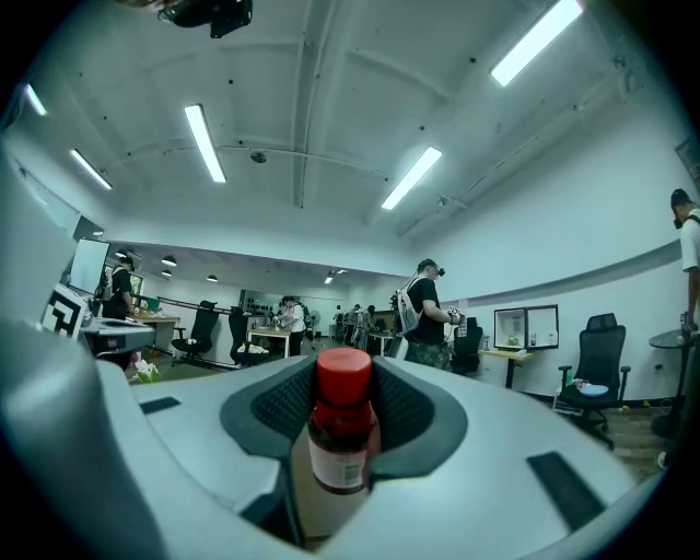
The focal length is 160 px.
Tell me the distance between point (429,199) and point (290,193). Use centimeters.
277 cm
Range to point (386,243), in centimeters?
373 cm
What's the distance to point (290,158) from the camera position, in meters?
2.28 m
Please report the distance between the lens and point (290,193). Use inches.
123 in
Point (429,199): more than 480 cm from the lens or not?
Nope
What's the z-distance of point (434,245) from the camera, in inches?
127 in
